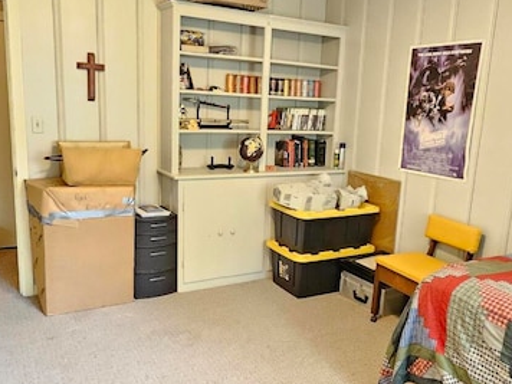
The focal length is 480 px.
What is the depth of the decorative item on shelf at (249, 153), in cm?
390.0
